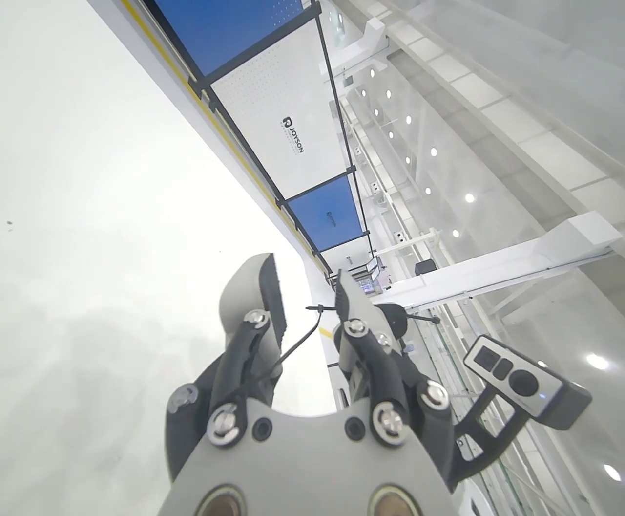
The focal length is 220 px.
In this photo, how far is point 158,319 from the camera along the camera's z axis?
0.196m

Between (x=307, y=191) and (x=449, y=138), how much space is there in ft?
11.845

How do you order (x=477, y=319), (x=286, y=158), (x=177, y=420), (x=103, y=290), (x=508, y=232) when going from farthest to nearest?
1. (x=477, y=319)
2. (x=508, y=232)
3. (x=286, y=158)
4. (x=103, y=290)
5. (x=177, y=420)

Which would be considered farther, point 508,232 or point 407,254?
point 407,254

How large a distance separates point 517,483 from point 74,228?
270.01 inches

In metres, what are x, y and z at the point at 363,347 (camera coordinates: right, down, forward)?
(0.022, 0.032, 0.083)

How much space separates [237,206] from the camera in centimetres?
40.8

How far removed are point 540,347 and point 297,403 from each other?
500.4cm

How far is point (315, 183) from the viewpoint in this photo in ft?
6.765

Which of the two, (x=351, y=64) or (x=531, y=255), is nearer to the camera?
(x=531, y=255)

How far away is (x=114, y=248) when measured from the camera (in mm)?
181

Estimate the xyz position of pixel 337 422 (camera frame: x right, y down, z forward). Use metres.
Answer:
(0.009, 0.046, 0.063)

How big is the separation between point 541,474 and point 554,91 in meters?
6.021

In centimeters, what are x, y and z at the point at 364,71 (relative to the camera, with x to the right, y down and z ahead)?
(138.2, -463.4, 523.5)

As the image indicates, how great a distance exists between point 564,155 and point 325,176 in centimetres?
338.1

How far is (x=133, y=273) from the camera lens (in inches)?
7.46

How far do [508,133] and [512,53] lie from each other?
1275 mm

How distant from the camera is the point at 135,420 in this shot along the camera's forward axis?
15.5 cm

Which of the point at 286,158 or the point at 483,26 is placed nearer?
the point at 286,158

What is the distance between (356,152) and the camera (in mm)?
5426

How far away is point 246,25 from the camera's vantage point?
1.310 metres

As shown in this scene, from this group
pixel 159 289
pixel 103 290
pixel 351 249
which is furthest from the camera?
pixel 351 249

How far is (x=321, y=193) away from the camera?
215.0 centimetres
